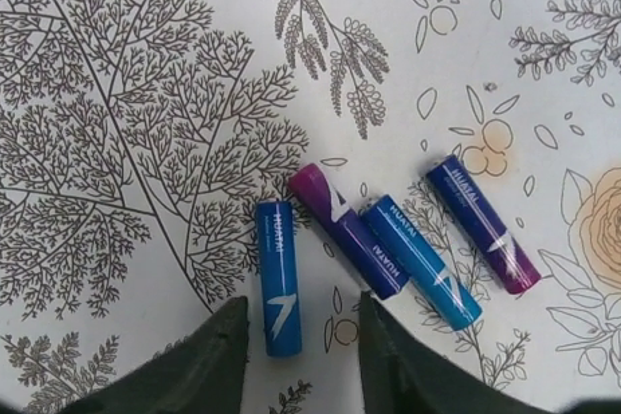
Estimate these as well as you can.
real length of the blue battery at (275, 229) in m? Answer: 0.043
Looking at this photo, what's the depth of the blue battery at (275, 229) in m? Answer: 0.145
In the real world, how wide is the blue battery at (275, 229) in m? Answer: 0.010
